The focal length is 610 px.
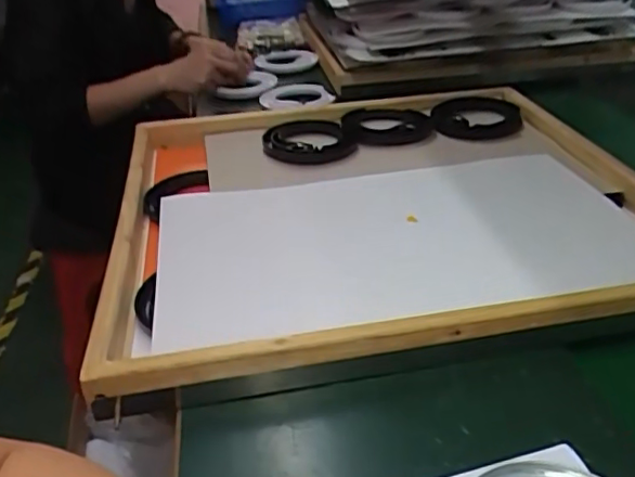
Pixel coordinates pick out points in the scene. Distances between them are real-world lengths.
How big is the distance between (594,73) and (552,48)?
0.444ft

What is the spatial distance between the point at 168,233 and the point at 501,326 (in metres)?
0.49

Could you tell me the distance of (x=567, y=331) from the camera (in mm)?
524

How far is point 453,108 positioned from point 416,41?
0.615 ft

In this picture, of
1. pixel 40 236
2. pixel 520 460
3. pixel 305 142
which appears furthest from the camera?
pixel 40 236

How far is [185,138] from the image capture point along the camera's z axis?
91.5 cm

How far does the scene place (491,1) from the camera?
0.96 meters

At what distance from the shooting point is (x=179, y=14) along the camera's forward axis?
2692mm

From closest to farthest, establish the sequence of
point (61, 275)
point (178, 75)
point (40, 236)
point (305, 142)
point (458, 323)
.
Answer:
point (458, 323) < point (305, 142) < point (178, 75) < point (61, 275) < point (40, 236)

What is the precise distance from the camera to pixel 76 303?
4.599 ft

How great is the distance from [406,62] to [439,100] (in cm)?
13.5

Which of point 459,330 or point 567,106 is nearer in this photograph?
point 459,330

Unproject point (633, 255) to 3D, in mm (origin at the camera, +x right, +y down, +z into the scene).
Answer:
(381, 20, 739)

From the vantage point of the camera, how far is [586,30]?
103.2cm

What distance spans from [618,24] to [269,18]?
741mm

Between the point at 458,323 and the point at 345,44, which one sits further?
the point at 345,44

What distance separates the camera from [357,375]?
511 mm

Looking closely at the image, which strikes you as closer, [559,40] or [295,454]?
[295,454]

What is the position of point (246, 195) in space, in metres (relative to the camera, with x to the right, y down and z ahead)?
(-0.089, -0.054, 0.767)

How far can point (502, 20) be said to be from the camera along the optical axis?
99.5 centimetres

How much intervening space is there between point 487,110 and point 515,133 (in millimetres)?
77

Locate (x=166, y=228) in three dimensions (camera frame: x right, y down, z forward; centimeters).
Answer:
(-20.6, -1.4, 83.3)

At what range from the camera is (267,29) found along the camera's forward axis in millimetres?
1457
